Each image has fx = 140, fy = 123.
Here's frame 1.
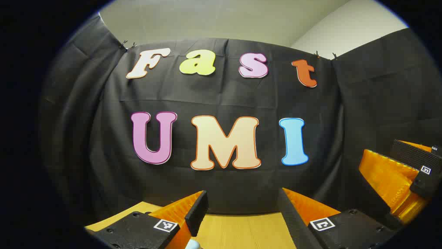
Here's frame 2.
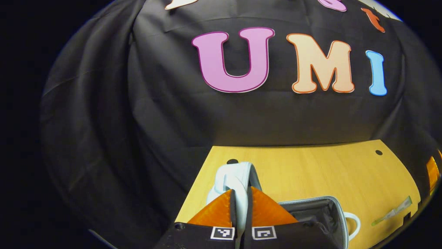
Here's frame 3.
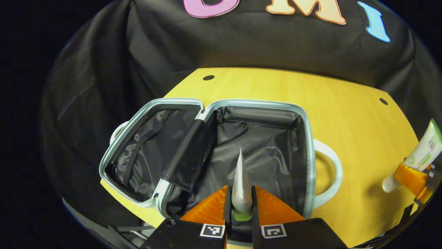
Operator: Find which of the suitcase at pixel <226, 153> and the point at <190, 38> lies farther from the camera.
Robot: point at <190, 38>
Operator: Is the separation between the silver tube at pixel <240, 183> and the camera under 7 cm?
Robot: no
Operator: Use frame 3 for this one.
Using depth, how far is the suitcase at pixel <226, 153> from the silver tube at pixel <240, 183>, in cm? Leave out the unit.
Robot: 19.2
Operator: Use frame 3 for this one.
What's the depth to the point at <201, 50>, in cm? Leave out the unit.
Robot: 61.7
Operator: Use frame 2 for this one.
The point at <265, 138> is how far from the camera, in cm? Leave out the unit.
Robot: 65.8
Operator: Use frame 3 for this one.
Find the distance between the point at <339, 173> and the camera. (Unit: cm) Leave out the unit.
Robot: 17.8
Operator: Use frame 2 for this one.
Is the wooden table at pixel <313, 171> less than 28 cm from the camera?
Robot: no
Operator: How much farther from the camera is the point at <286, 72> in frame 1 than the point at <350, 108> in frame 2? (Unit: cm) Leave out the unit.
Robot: 27.8
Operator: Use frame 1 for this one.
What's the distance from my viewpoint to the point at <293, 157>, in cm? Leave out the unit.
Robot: 62.4
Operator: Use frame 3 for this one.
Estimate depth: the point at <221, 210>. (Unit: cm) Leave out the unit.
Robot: 8.8
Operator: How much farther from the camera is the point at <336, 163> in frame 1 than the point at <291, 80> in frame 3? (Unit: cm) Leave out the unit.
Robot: 8.3
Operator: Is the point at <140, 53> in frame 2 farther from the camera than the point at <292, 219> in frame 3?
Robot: yes
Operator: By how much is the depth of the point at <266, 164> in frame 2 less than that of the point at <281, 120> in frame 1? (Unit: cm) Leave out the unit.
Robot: 10.4
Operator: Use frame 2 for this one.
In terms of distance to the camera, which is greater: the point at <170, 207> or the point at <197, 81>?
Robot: point at <170, 207>
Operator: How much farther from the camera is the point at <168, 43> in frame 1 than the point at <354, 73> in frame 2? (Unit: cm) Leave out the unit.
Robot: 48.8
